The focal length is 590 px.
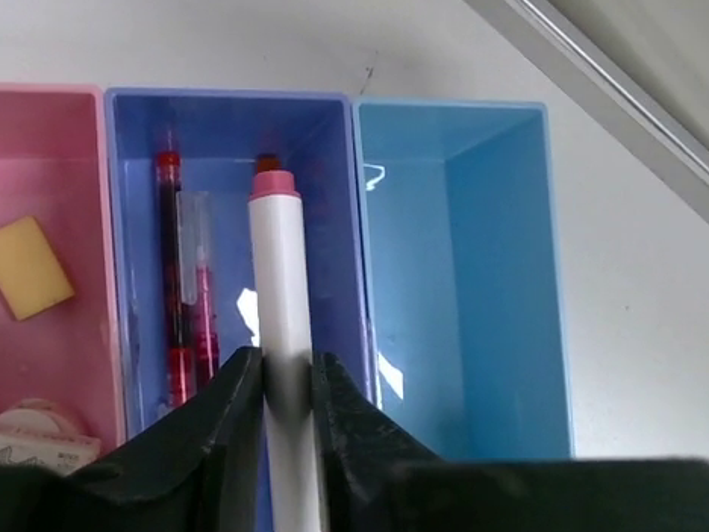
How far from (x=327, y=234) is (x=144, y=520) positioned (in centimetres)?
15.6

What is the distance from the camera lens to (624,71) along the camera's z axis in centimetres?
35.1

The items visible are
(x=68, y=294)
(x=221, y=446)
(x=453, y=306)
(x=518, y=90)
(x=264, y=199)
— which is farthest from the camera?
(x=518, y=90)

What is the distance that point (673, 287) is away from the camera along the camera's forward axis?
327mm

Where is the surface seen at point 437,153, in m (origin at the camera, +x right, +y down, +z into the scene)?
(0.035, -0.048, 0.264)

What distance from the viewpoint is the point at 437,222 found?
0.274m

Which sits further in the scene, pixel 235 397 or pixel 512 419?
pixel 512 419

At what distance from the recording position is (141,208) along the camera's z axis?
23.0 cm

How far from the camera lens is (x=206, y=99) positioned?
7.01 inches

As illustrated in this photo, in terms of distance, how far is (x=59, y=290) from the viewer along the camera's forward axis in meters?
0.204

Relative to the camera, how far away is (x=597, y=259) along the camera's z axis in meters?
0.312

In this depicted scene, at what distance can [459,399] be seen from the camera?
0.270m

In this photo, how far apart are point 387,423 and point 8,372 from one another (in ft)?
0.571

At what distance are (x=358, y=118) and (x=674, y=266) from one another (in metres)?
0.224

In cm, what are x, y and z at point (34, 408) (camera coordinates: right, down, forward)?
(-11.1, 4.9, 19.5)

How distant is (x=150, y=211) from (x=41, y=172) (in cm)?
4.2

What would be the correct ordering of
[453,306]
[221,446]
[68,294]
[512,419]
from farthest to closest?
[453,306] > [512,419] > [68,294] > [221,446]

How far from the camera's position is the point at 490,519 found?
0.109 ft

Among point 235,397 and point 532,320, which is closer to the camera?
point 235,397

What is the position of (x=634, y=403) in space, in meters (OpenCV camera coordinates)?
(0.143, 0.071, 0.311)

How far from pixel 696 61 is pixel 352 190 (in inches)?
9.79

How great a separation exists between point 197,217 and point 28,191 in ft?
0.208

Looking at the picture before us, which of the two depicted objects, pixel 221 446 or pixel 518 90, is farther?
pixel 518 90
